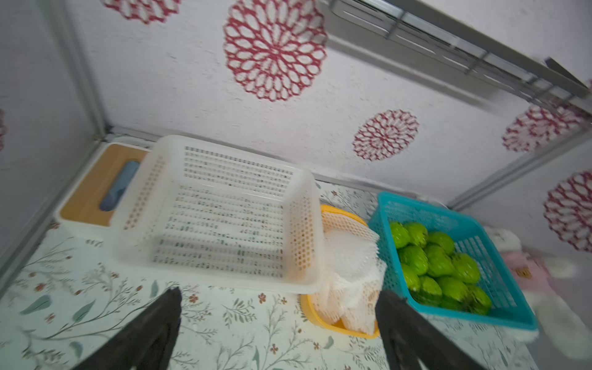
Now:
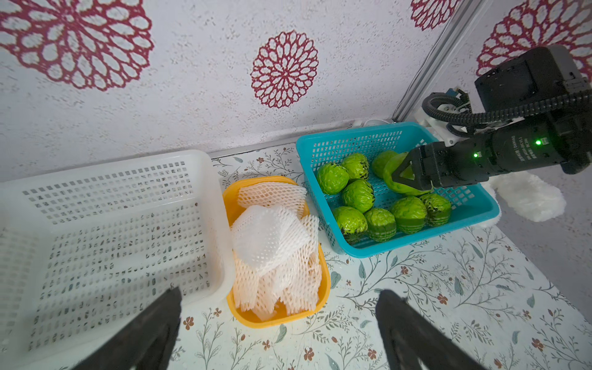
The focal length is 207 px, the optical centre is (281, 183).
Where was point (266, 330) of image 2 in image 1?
[317, 334]
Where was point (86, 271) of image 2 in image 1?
[198, 222]
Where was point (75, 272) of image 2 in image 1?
[191, 218]
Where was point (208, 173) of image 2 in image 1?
[313, 191]
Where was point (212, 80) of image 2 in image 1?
[331, 121]
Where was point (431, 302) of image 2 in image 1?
out of view
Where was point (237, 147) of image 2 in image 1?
[316, 174]
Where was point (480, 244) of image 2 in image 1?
[508, 354]
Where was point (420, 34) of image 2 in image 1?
[503, 152]
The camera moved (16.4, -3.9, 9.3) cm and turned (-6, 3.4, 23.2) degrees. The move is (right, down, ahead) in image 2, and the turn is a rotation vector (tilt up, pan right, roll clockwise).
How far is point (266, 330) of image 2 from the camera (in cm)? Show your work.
Match in image 1: (317, 334)
Lens distortion: small, but non-square pixels can throw off triangulation
Estimated depth ≈ 33.9 cm
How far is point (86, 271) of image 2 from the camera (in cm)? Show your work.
Match in image 1: (198, 222)
Lens distortion: small
Corrected for the turn = (198, 222) rotated by (6, -3.4, -23.2) degrees = (204, 233)
Parallax in x = 204 - 86 = 118 px
Pixels from centre = 204 - 281 = -77 px
Depth = (focal length × move right - pixels from centre × move ahead) / parallax = (207 × 16.4 - (-77) × 9.3) / 118 = (3394.8 - (-716.1)) / 118 = 4110.9 / 118 = 34.8 cm
